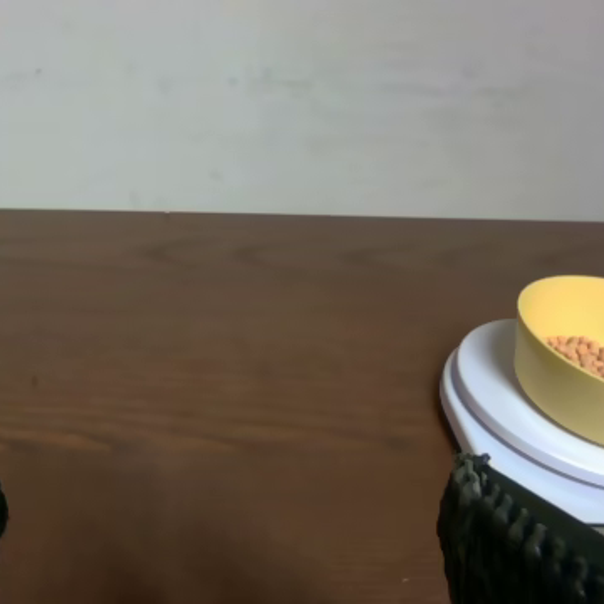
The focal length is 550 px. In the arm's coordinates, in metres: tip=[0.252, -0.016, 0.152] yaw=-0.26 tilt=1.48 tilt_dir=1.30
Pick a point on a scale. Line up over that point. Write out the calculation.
Scale: pixel (525, 440)
Where the gripper would land: below the picture
Offset right in the picture ≈ 0.168 m
Offset up in the picture ≈ 0.148 m
Picture right, in the arm's axes = (cos(yaw), sin(yaw)) = (cos(-0.26), sin(-0.26)) = (0.966, -0.257)
Picture up, in the arm's axes = (-sin(yaw), cos(yaw)) = (0.257, 0.966)
Move = offset right * picture right + offset up * picture up = 0.168 * (0.966, -0.257) + 0.148 * (0.257, 0.966) = (0.200, 0.100) m
Target = tip + move = (0.252, -0.016) + (0.200, 0.100) = (0.452, 0.084) m
Distance to move = sqrt(0.200^2 + 0.100^2) = 0.224 m
Lined up to begin with (within 0.02 m)? 0.224 >= 0.02, so no
